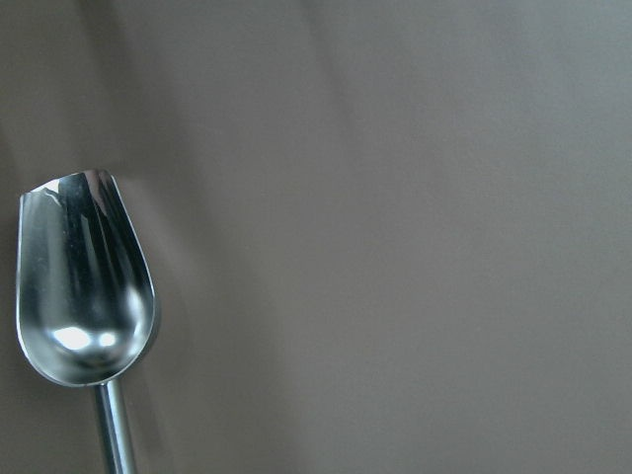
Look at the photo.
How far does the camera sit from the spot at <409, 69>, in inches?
12 in
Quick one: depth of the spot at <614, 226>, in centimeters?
31 cm
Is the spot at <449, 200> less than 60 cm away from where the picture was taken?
yes
